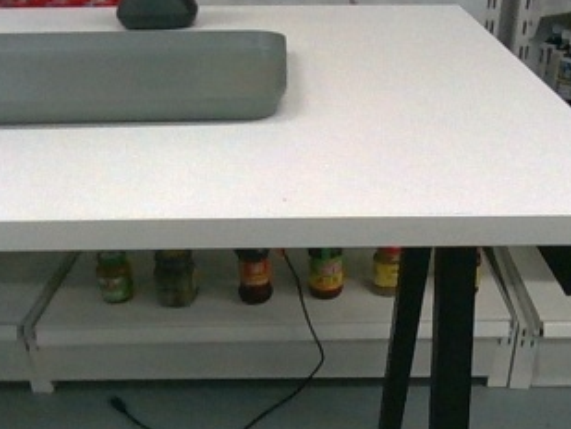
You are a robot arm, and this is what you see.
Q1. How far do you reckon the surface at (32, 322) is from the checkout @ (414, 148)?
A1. About 110.4cm.

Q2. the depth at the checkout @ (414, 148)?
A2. Close to 55.4cm.

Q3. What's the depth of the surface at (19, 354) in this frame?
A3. Its depth is about 144.6cm.

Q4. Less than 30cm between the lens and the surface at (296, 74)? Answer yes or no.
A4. No.

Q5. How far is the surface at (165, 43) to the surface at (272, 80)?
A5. Estimated: 16.4cm.

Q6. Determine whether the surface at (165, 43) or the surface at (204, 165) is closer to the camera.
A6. the surface at (204, 165)

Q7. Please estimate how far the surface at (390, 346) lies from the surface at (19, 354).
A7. My estimate is 75.0cm.

